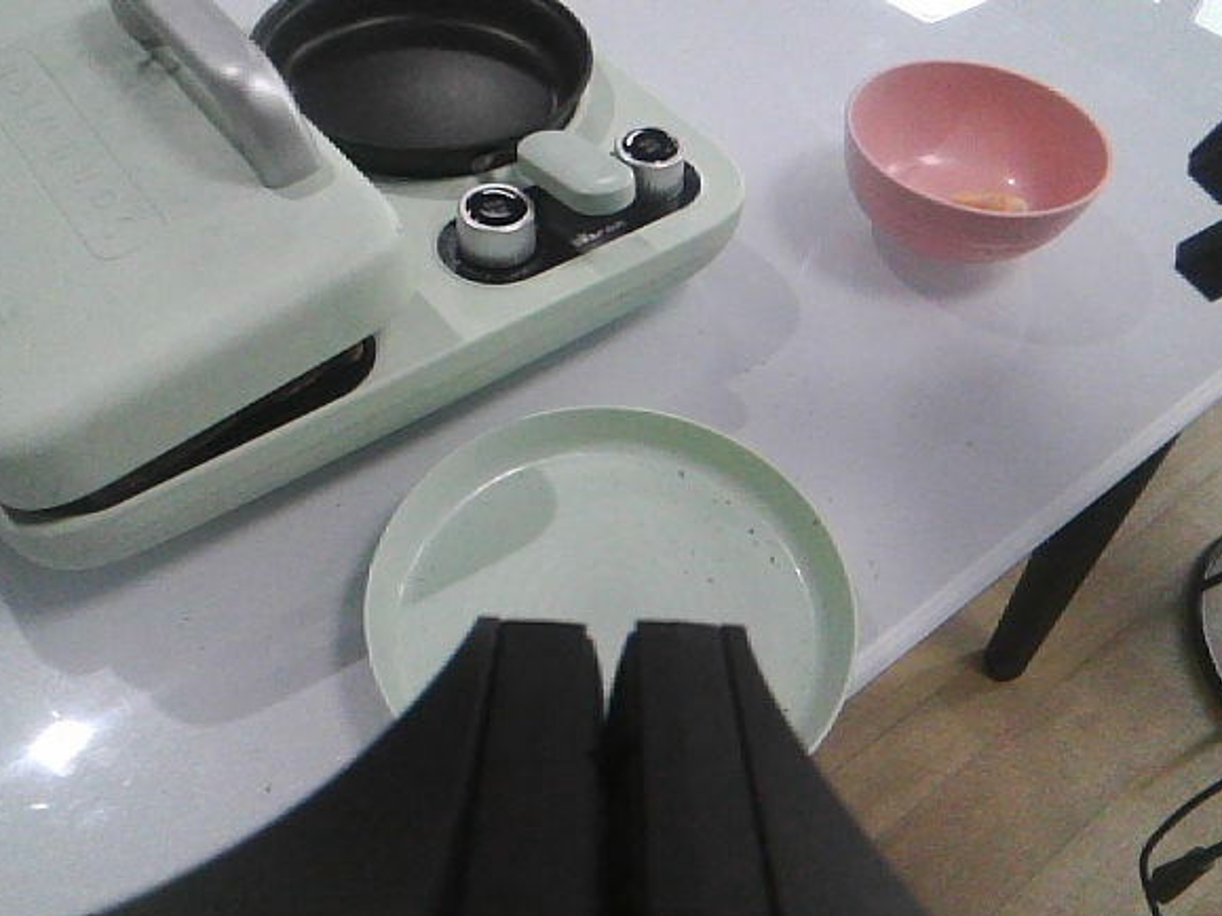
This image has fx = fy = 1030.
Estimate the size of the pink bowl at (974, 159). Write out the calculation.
Real span: about 13.2 cm
Edge pixels: (844, 154), (1108, 170)
Apparent span = sqrt((1108 - 844)^2 + (170 - 154)^2) = 264 px
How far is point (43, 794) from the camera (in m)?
0.354
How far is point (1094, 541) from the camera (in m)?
1.002
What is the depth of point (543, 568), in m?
0.415
